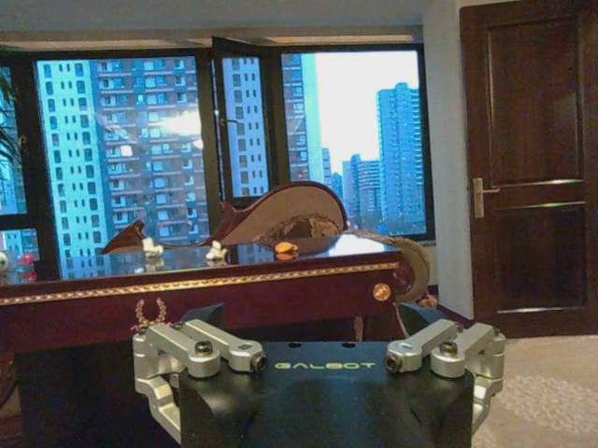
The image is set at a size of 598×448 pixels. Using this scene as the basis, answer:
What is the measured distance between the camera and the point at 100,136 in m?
2.52

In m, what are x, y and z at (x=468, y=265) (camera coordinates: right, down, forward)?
(1.028, 0.240, 2.141)

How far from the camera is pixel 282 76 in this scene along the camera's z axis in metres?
2.69

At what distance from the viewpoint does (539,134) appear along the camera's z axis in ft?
6.84

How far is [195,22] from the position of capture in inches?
89.08

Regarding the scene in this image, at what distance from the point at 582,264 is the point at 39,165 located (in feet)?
11.70

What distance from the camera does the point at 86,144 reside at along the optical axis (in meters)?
2.51

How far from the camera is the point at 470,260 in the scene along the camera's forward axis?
213.3cm

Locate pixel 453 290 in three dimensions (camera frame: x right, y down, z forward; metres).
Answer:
(1.020, 0.422, 2.323)

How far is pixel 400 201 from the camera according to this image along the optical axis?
288.8cm

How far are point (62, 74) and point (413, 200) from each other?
8.811 ft

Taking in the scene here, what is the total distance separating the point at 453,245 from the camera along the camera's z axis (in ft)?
7.43

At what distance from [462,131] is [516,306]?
1120 millimetres

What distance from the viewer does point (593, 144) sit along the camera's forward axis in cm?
207.3

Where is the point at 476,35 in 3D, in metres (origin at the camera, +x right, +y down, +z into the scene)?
(1.012, -1.053, 2.003)

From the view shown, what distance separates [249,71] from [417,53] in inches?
51.39

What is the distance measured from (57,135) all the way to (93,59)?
1.895 ft

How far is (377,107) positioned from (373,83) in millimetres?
188

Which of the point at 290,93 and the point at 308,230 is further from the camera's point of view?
the point at 290,93
